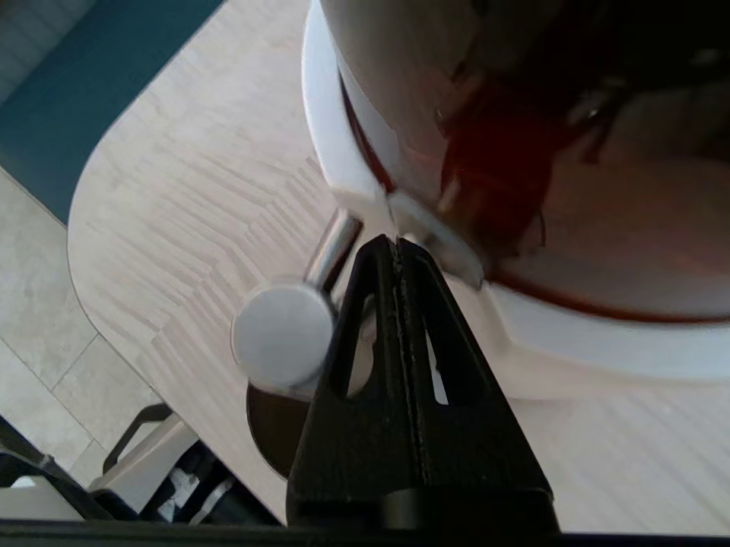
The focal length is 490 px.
camera-to-point at [194, 195] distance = 43 cm
measured depth of the point at [297, 39] = 45 cm
depth separation the point at [177, 254] to the point at [33, 78] = 49 cm
further back: the point at [221, 143] or the point at [708, 507] = the point at [221, 143]
depth to the point at [226, 199] = 42 cm
